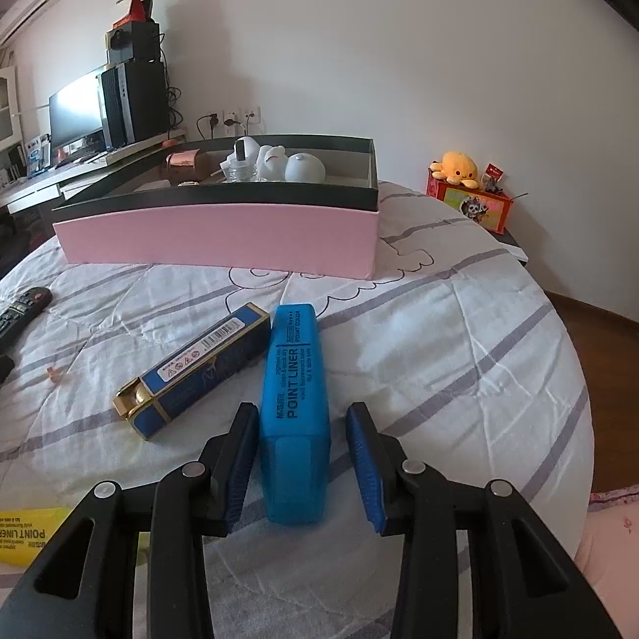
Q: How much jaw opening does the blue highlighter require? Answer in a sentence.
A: From the image, the width of the blue highlighter is estimated at 24 mm.
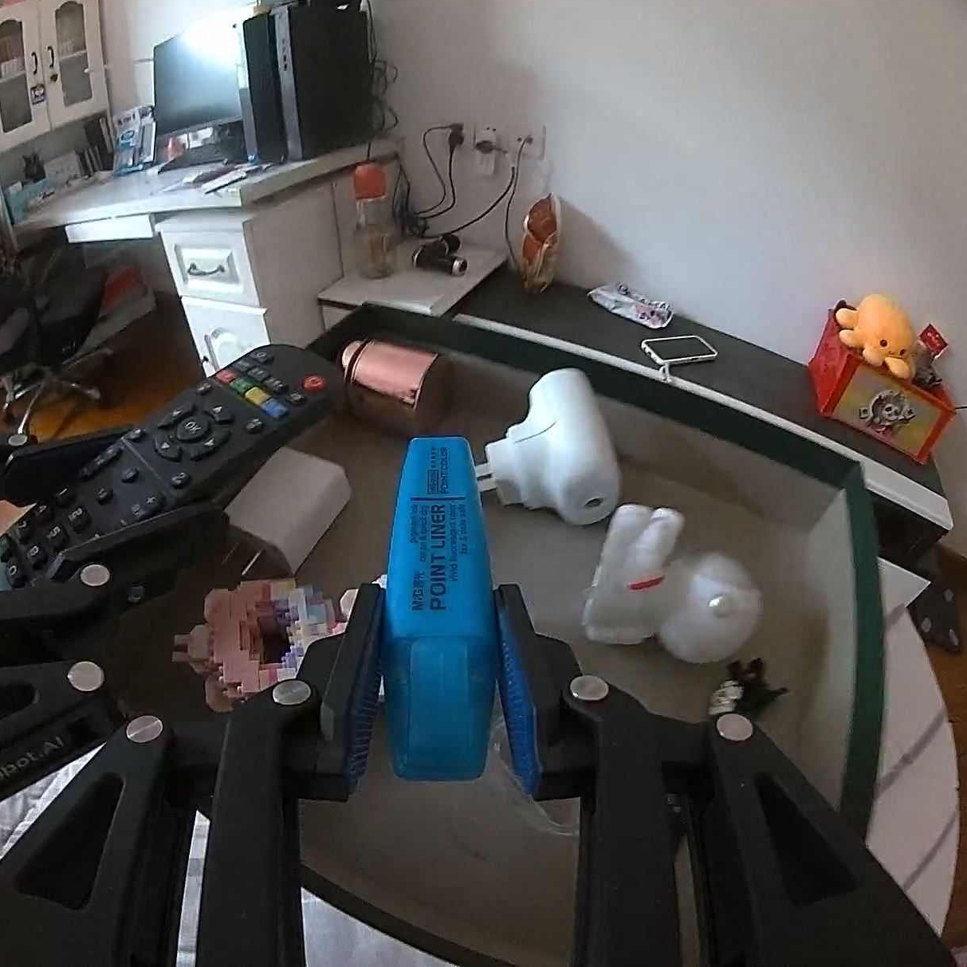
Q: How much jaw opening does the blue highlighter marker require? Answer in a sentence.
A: From the image, the width of the blue highlighter marker is estimated at 24 mm.
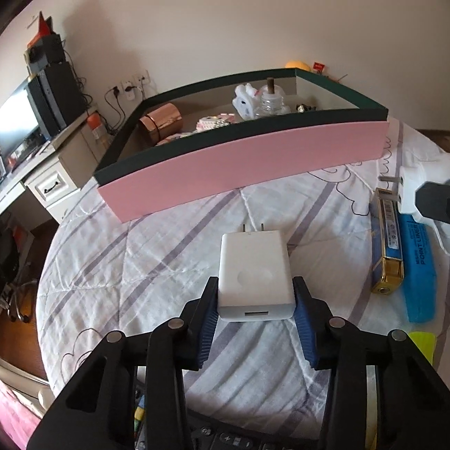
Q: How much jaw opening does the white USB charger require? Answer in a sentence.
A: From the image, the width of the white USB charger is estimated at 38 mm.
